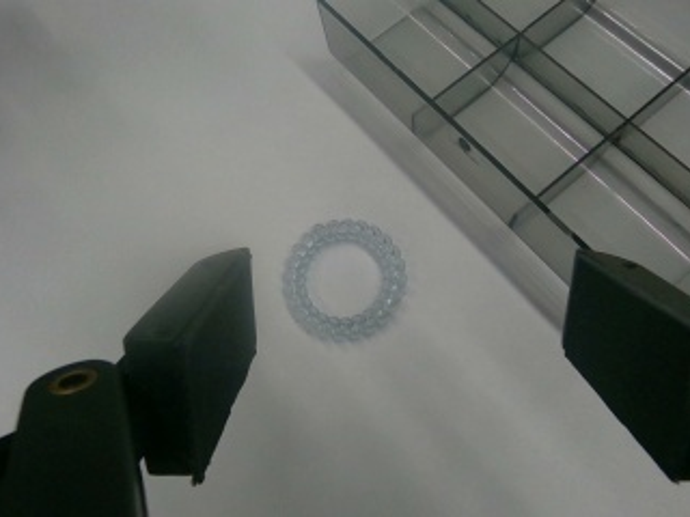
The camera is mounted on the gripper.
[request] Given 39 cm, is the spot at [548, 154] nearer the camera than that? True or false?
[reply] true
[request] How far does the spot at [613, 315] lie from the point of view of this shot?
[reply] ~8.4 cm
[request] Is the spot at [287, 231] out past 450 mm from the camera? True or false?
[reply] false
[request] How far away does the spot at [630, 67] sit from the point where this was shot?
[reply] ~20.8 cm
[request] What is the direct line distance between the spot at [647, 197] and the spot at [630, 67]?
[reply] ~6.5 cm
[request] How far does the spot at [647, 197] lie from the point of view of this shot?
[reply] ~18.8 cm
